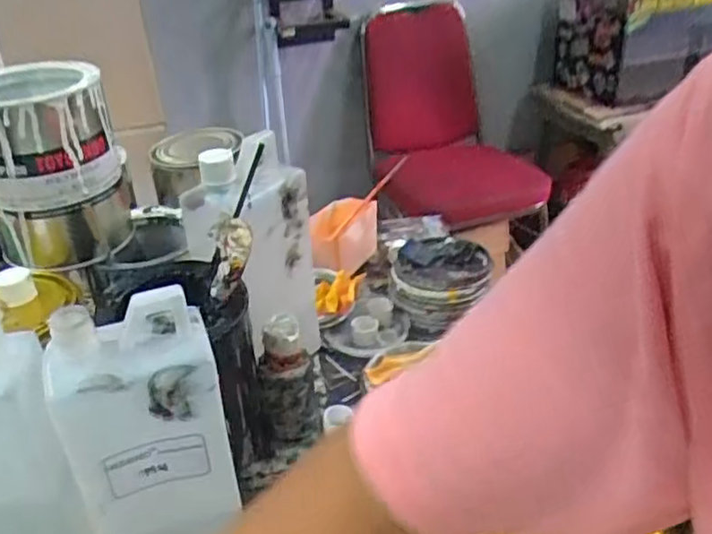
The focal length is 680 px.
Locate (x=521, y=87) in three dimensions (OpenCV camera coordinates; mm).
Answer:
(497, -540, 2093)

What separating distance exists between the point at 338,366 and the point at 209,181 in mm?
241

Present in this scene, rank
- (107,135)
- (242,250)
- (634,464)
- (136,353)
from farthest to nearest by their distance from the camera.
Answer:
(107,135) → (242,250) → (136,353) → (634,464)

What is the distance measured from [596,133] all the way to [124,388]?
1.86 meters

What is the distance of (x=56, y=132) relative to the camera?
481 millimetres

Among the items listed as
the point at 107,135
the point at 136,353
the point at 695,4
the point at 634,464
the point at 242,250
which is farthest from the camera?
the point at 695,4

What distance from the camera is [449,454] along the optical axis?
30.6 centimetres

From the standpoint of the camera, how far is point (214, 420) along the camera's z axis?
0.41m

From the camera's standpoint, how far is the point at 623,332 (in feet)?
0.82

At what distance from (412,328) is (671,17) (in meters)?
1.61

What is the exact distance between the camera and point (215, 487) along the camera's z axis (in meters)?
0.43

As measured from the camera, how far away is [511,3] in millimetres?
1942

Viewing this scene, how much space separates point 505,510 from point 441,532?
3.2 cm

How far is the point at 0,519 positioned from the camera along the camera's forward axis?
1.357 feet

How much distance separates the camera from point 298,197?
0.57 meters

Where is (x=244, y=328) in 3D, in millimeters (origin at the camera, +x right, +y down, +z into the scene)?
(-82, 45, 494)

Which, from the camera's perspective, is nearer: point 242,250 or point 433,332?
point 242,250

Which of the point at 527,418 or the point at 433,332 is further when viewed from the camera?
the point at 433,332

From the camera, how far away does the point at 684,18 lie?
1905 mm

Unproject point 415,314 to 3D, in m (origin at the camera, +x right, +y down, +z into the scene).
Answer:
(0.060, 0.048, 0.702)

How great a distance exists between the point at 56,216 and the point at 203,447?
0.731 feet

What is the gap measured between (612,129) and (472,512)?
1.92 meters

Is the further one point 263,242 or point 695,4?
point 695,4
